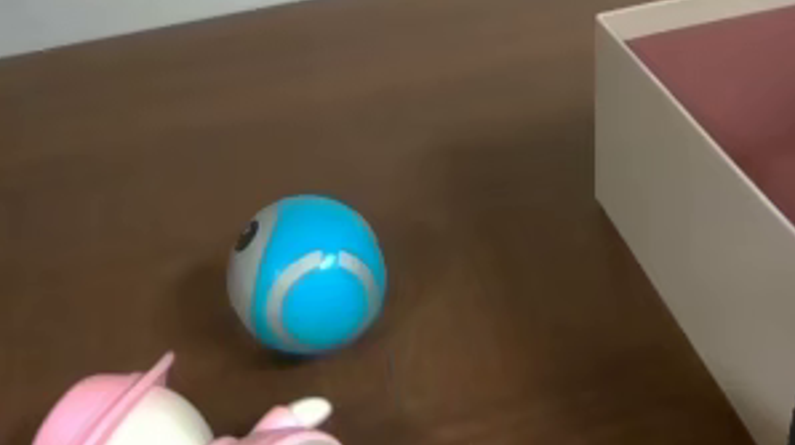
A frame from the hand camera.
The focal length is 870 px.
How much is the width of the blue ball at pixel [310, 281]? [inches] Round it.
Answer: 2 in.
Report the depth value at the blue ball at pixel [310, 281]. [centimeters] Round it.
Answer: 30 cm.
